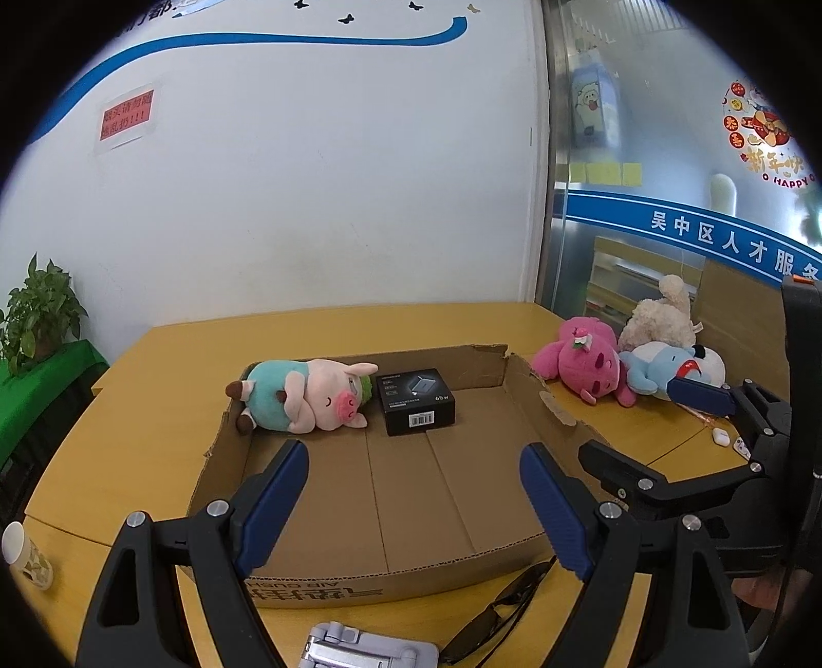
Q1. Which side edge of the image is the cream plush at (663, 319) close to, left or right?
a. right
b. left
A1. a. right

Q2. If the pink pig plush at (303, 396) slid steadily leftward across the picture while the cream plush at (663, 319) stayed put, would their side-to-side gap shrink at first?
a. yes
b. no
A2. b. no

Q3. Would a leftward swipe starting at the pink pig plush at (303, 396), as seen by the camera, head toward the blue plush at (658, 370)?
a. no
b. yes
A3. a. no

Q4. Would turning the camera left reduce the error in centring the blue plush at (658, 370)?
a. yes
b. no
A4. b. no

